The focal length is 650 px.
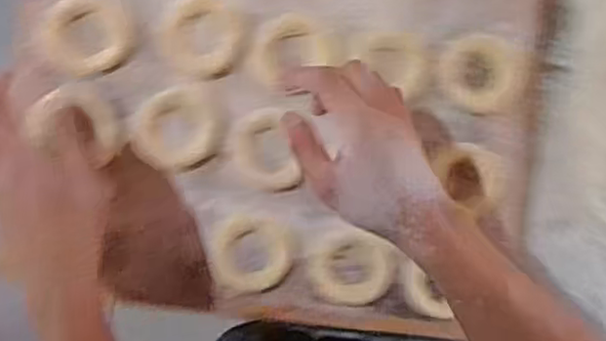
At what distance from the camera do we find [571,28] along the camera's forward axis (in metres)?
0.592

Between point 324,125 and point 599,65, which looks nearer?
point 324,125

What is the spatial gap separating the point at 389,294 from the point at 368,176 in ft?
0.518

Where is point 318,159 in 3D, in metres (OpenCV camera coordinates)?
(0.010, -0.007, 0.443)

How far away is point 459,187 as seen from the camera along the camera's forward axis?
1.821ft

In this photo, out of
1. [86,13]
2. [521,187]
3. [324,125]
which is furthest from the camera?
[521,187]

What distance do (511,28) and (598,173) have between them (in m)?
0.152

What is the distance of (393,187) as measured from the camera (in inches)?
16.94

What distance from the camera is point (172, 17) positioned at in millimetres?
542

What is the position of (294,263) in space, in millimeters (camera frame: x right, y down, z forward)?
(-7, 77, 537)

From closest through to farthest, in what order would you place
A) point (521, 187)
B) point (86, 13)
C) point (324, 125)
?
point (324, 125), point (86, 13), point (521, 187)

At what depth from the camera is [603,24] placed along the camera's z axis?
59.5 centimetres

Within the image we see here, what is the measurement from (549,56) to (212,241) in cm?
33.7

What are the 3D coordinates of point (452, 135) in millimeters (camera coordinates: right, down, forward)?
(125, -29, 555)

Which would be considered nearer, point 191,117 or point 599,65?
point 191,117

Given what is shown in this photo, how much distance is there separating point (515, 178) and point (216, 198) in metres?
0.260

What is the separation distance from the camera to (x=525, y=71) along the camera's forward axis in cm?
58.2

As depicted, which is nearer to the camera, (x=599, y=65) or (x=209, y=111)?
(x=209, y=111)

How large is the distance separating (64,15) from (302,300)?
301mm

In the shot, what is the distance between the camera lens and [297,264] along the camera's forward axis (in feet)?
1.764

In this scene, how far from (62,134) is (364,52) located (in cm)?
24.8

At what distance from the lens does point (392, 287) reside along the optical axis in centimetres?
54.7

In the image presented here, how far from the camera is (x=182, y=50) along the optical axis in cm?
54.1
